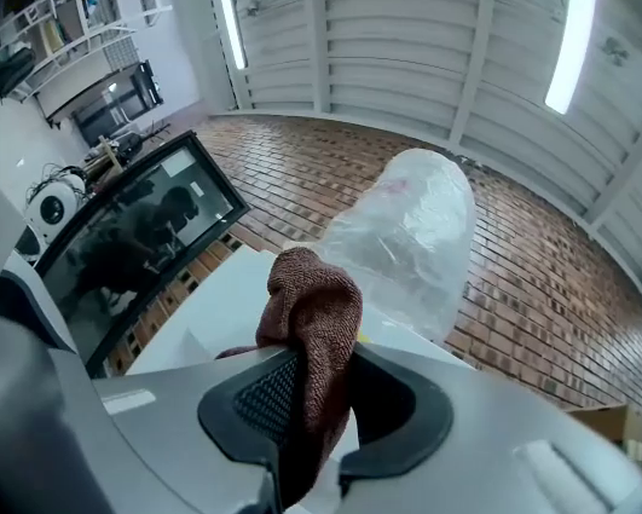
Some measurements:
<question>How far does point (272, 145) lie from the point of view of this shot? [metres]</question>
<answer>~1.294 m</answer>
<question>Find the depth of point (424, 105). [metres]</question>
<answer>~1.302 m</answer>
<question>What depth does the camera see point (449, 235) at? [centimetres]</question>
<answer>~22.8 cm</answer>
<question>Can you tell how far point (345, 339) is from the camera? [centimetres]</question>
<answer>~9.2 cm</answer>
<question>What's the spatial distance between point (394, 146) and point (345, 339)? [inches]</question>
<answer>~57.7 in</answer>
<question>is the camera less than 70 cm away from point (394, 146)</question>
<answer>no</answer>
